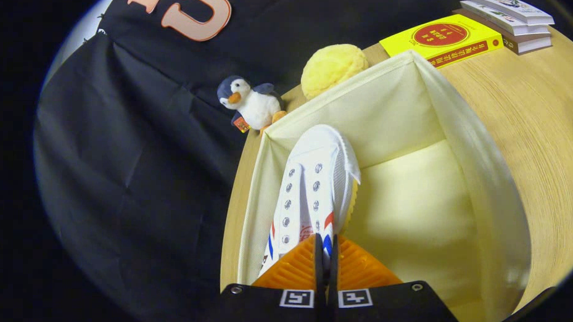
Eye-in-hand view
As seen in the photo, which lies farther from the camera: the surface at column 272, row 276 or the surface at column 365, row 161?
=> The surface at column 365, row 161.
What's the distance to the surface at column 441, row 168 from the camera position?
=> 20.4 centimetres.
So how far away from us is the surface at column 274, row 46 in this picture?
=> 64.6 centimetres.
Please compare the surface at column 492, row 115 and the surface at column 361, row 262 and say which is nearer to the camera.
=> The surface at column 361, row 262.
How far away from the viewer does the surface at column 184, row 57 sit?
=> 74.4 centimetres.
